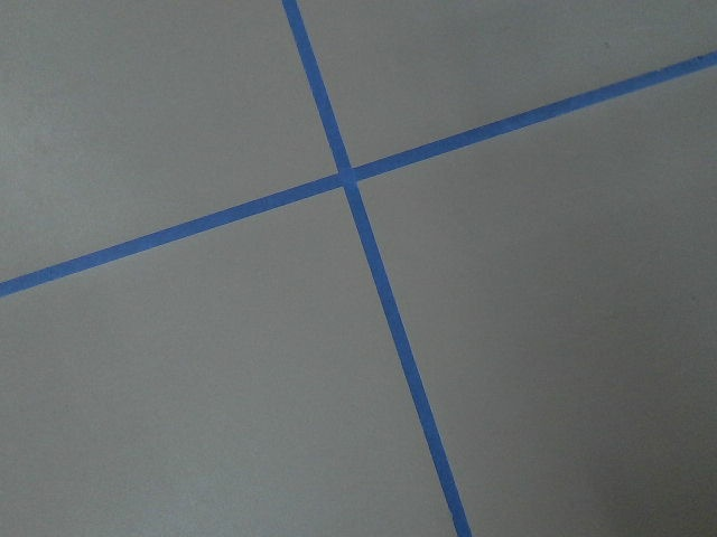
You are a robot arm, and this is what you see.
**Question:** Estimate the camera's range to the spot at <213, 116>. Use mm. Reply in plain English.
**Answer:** The spot at <213, 116> lies at roughly 375 mm from the camera.

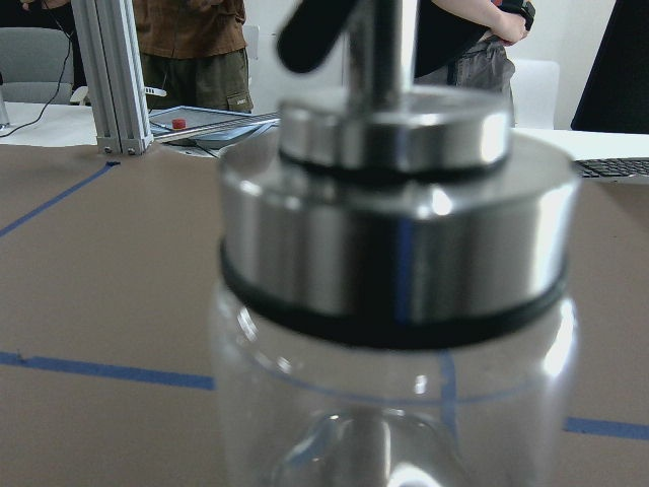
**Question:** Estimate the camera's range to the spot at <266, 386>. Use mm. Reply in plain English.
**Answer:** The spot at <266, 386> lies at roughly 259 mm from the camera.

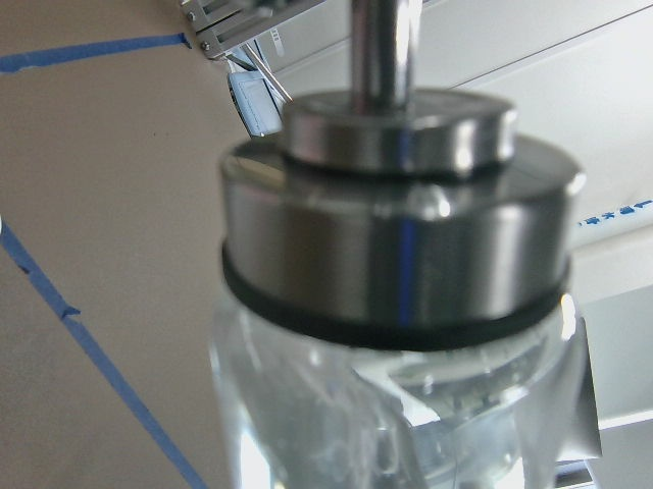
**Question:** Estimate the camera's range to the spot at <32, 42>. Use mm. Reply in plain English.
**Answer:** The spot at <32, 42> lies at roughly 295 mm from the camera.

